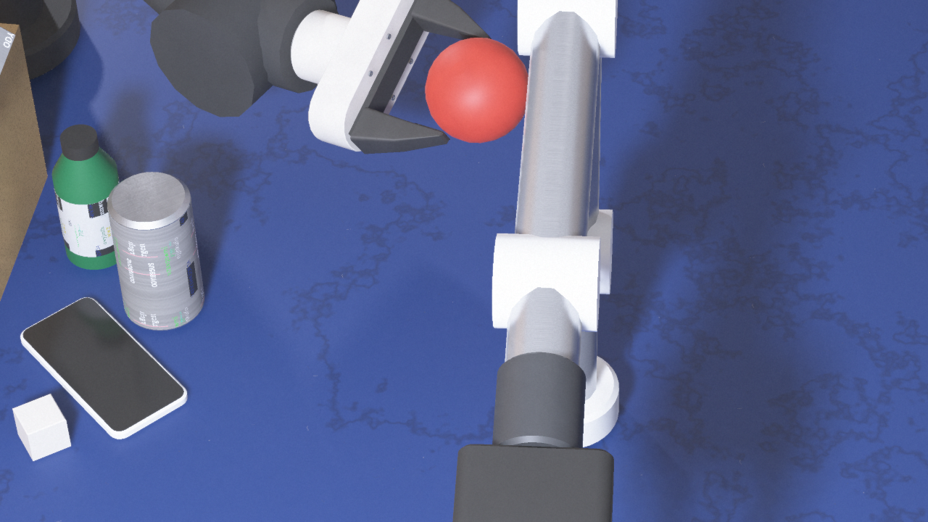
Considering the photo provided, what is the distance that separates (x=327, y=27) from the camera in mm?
2204

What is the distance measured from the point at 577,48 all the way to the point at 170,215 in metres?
0.421

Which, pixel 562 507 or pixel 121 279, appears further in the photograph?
pixel 121 279

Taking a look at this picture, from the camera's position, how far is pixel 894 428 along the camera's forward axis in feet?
6.971

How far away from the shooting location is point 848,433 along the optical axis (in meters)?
2.122

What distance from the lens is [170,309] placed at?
220.3 cm

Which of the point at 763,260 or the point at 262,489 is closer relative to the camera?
the point at 262,489

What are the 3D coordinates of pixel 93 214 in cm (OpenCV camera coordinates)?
(-30.2, -3.8, 223.2)

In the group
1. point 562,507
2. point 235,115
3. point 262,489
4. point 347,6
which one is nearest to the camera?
point 562,507

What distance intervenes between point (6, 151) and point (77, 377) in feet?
0.664

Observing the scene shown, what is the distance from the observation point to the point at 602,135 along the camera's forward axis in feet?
7.794

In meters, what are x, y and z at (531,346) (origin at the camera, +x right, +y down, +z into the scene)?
(0.043, 0.054, 1.738)

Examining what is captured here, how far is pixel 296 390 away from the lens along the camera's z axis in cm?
217.2

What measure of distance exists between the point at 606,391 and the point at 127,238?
1.296ft

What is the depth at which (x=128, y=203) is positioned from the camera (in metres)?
2.154

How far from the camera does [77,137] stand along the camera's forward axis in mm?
2206

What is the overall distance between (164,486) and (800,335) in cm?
52.3
